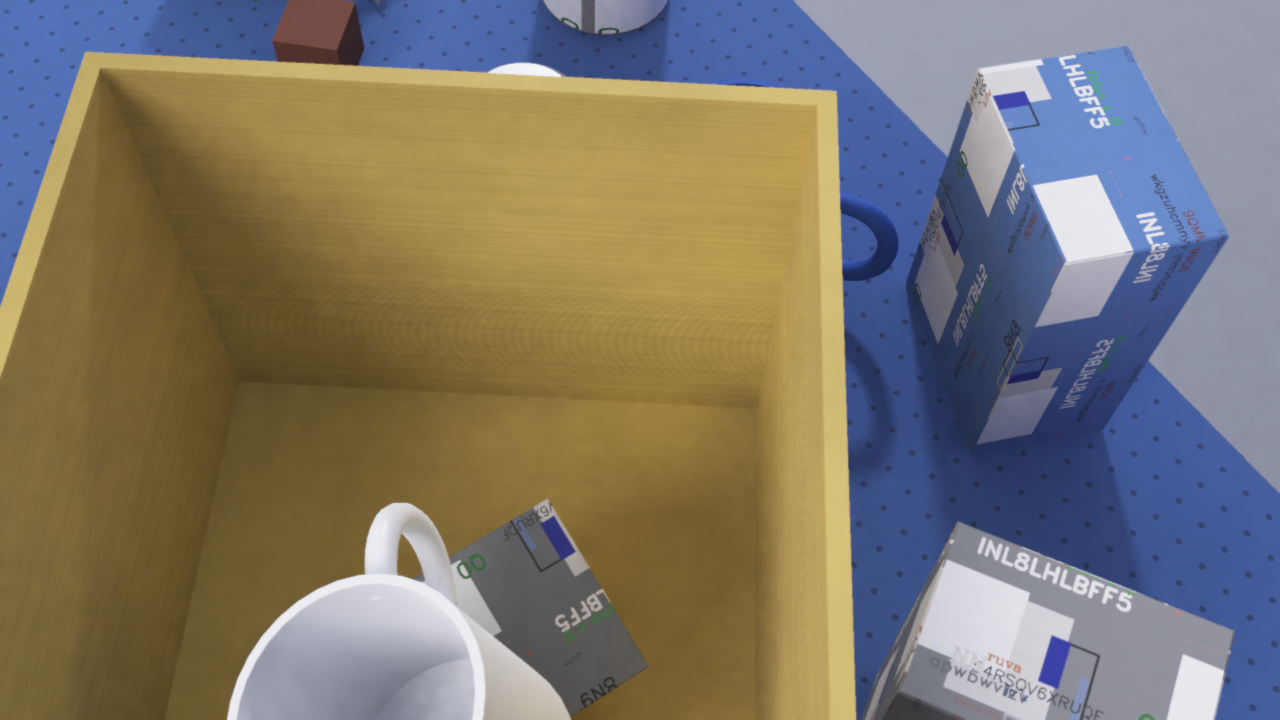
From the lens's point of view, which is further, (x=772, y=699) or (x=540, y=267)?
(x=540, y=267)

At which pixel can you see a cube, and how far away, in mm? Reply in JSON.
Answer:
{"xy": [319, 33], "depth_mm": 742}

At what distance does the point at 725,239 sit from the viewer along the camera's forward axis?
553 millimetres

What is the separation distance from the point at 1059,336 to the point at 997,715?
194mm

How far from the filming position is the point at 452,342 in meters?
0.630

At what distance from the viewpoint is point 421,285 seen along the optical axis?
1.940 feet

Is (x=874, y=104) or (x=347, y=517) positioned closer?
(x=347, y=517)

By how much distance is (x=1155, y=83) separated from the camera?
1.821 m

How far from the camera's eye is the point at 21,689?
0.447m

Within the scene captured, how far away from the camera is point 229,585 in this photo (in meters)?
0.618

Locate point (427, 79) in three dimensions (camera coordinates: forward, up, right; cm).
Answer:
(48.5, 9.6, -7.3)

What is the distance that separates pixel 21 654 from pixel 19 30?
46.2 cm

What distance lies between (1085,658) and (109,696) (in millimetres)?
348

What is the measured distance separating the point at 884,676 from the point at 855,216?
0.698 ft

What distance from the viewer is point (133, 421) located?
533mm

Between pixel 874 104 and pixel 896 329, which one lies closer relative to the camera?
pixel 896 329

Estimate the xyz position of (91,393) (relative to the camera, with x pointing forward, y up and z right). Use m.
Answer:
(0.491, -0.012, -0.191)

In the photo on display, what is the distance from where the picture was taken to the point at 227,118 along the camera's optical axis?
504 millimetres

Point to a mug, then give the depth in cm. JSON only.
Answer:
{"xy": [389, 647], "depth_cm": 47.0}
